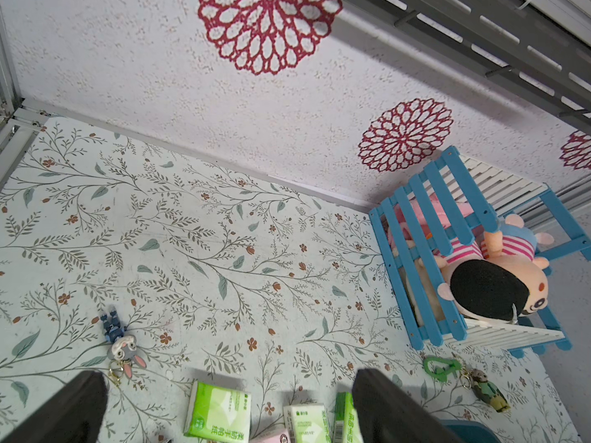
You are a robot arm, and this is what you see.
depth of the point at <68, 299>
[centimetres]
It's 30.3 centimetres away.
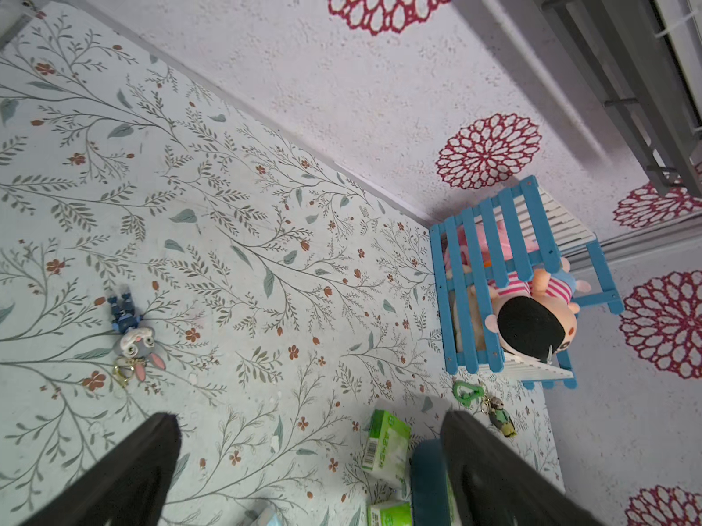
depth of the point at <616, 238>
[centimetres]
It's 80.2 centimetres away.
